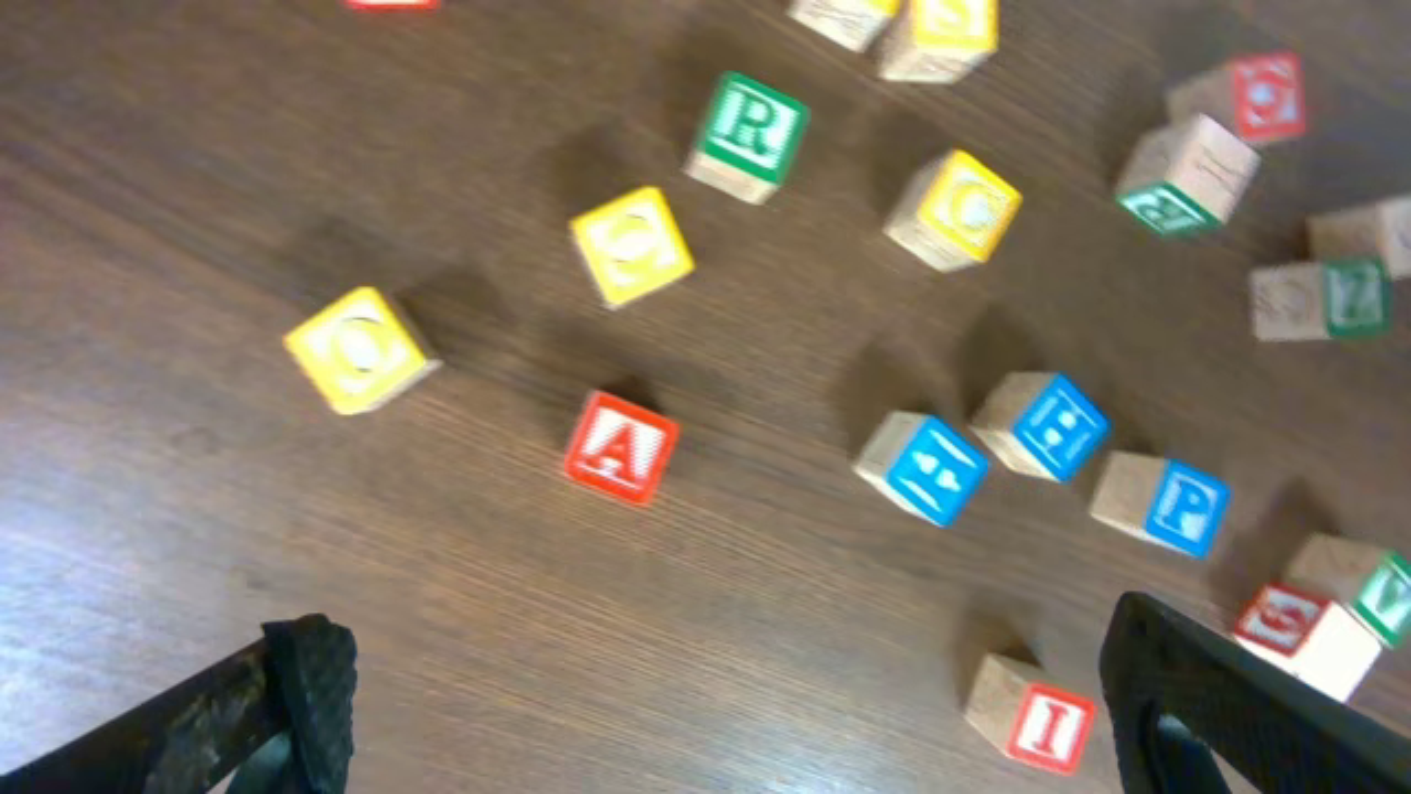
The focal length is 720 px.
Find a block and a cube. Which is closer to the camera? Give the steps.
Block: pixel (360, 351), depth ≈ 22.3 cm
Cube: pixel (918, 462), depth ≈ 25.6 cm
Compare the depths: 22.3 < 25.6
Closer to the camera: block
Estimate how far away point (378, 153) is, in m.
0.251
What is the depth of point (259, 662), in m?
0.077
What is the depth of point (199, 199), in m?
0.242
